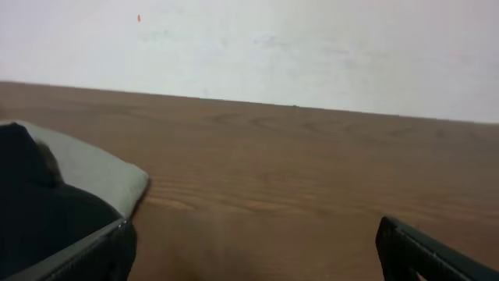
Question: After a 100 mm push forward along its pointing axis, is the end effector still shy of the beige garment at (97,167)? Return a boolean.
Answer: True

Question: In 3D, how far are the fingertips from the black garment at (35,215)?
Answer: 183 mm away.

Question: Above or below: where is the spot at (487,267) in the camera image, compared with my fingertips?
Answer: The spot at (487,267) appears below the fingertips in the camera image.

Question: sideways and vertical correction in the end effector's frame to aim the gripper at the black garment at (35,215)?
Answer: The sideways and vertical offset from the gripper's axis to the black garment at (35,215) is 159 mm to the left and 58 mm down.

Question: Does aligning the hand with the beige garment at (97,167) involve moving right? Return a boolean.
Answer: False

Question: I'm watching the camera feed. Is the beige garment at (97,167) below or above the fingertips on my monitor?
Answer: In the 2D image, the beige garment at (97,167) is above the fingertips.

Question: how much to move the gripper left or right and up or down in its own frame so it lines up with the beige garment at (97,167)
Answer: The gripper should go 177 mm to the left and 83 mm down.

